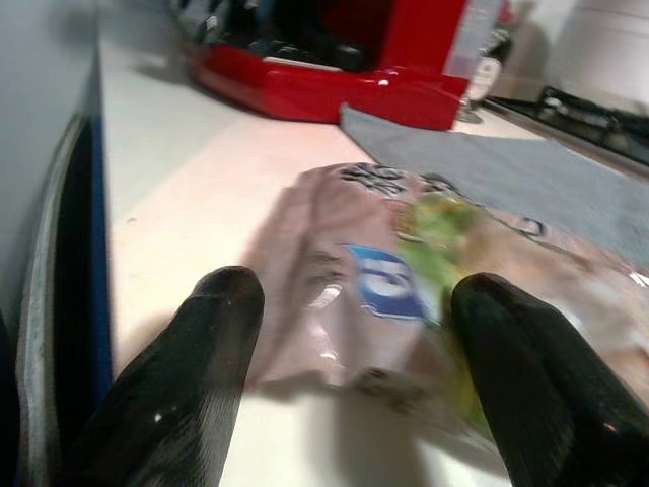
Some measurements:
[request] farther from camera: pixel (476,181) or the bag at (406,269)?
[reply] Pixel (476,181).
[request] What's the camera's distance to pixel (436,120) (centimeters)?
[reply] 39.5 centimeters.
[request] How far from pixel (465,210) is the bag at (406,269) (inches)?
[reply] 2.0 inches.
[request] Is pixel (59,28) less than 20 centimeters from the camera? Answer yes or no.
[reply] No.
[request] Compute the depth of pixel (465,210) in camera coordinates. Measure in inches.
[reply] 6.1 inches.
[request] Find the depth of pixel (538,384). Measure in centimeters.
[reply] 6.5 centimeters.
